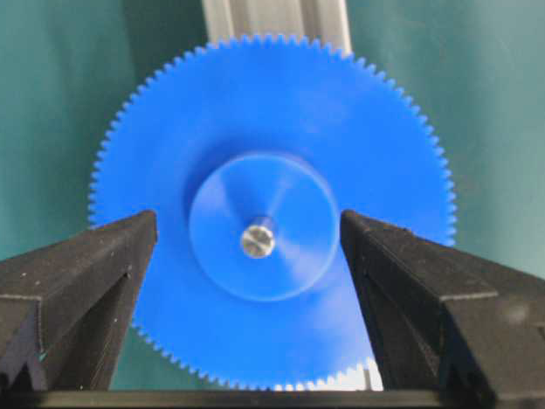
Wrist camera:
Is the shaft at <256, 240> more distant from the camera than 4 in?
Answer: Yes
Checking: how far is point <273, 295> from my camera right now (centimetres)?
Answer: 22.0 cm
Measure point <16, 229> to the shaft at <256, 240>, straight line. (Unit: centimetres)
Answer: 16.3 cm
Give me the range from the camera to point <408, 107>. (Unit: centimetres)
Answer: 20.8 cm
